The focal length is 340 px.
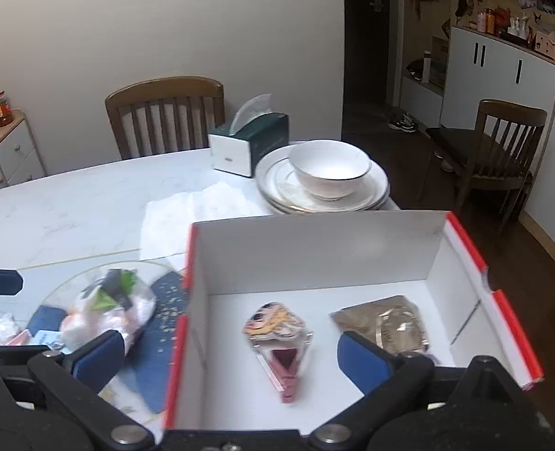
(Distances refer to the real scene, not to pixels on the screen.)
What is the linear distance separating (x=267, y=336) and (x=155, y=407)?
0.130 metres

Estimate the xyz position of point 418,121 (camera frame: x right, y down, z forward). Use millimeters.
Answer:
(1213, -893, 2691)

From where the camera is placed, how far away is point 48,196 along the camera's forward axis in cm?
58.0

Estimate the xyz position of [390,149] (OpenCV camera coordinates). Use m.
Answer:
(0.828, -0.555, 2.389)

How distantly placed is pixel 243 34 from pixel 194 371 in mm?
1189

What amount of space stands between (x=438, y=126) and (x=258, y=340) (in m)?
2.631

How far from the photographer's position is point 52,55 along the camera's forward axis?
0.960 meters

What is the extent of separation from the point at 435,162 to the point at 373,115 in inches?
34.69

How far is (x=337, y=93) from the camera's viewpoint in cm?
134.1

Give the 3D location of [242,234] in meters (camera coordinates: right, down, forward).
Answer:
(-0.035, 0.009, 0.342)

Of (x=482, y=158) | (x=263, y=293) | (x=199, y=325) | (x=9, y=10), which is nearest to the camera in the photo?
(x=199, y=325)

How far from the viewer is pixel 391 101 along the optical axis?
297.0 centimetres

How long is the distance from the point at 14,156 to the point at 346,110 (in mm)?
2630

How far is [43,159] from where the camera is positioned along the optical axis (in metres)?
1.189

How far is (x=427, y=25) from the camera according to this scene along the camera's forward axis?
2.340 metres

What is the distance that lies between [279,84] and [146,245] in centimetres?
101.0

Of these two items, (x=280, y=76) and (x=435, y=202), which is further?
(x=435, y=202)

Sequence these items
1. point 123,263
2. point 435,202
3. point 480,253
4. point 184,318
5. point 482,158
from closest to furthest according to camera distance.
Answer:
point 184,318, point 123,263, point 482,158, point 480,253, point 435,202

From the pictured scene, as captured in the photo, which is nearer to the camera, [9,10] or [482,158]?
[9,10]

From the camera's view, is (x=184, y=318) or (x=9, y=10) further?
(x=9, y=10)

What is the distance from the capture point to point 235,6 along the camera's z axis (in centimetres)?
104.9

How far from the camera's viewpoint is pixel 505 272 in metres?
1.429

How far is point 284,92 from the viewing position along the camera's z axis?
4.241 ft
